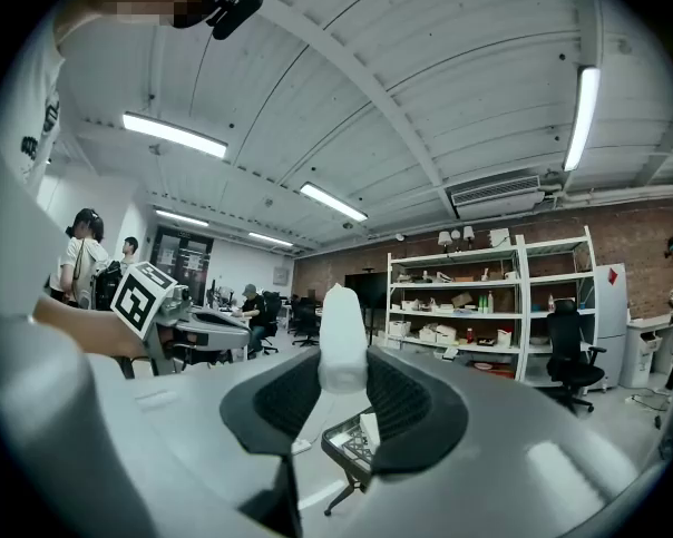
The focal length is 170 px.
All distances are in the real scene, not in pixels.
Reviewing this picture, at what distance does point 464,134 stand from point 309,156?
1.789m

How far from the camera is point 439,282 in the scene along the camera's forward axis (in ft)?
7.268

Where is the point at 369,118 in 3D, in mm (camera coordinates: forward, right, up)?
(1268, 301, 1459)

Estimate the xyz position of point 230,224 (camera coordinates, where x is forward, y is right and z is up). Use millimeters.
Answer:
(3547, -2522, 1035)

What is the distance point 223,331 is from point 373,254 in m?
3.776

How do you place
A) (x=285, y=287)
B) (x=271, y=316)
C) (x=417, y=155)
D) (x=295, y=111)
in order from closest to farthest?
1. (x=295, y=111)
2. (x=417, y=155)
3. (x=271, y=316)
4. (x=285, y=287)

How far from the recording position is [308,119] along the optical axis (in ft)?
4.343

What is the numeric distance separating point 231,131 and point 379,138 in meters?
1.661

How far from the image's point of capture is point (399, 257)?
3.324 meters

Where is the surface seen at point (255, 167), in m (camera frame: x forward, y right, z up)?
(2.025, -1.152, 1.415)

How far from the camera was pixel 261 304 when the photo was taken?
2638 mm

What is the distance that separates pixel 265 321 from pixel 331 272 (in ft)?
8.146

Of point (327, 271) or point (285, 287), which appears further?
point (285, 287)

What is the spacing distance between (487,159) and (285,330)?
18.784 ft

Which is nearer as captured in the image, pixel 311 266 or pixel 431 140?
pixel 431 140

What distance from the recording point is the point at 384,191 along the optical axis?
7.938ft

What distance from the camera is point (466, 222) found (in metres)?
2.322

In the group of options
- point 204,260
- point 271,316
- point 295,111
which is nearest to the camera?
point 295,111

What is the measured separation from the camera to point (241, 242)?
481.9 cm

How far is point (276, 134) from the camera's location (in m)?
1.496

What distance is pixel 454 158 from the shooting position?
152.7 centimetres

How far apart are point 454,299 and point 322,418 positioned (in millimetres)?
2309

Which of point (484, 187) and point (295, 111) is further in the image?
point (484, 187)
